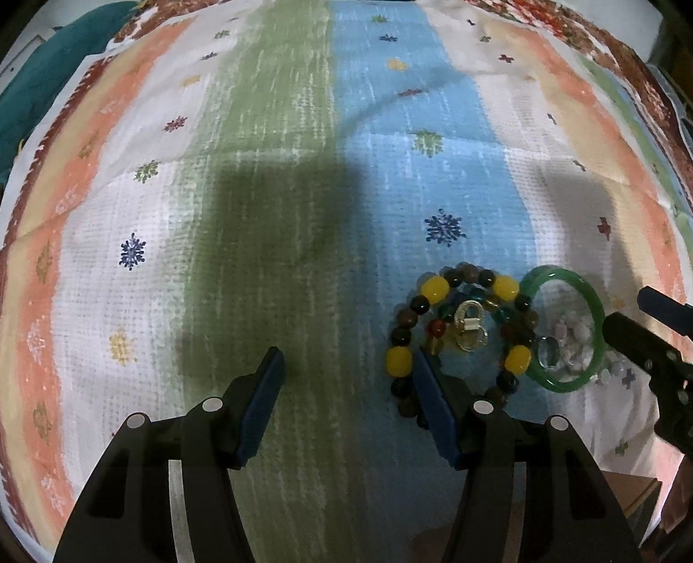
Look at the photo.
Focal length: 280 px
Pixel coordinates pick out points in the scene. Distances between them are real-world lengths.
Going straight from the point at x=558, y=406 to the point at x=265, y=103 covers 27.8 centimetres.
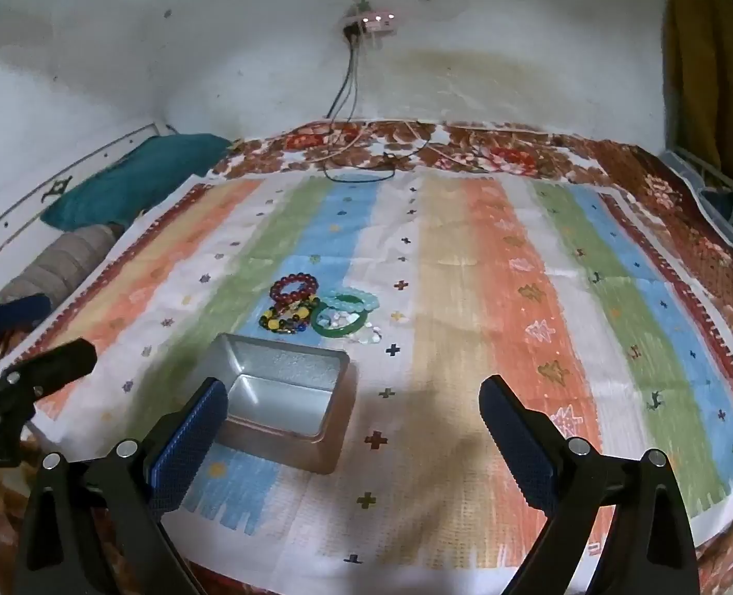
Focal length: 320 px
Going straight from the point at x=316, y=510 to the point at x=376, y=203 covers 58.0 centimetres.
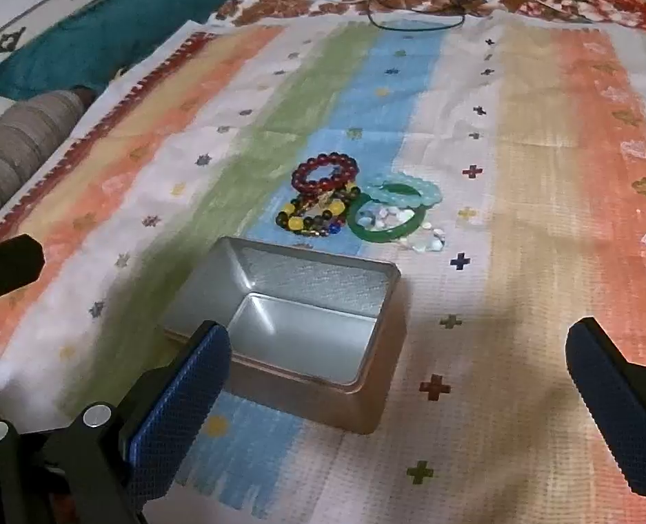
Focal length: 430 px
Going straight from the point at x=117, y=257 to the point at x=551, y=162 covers 46.7 centimetres.
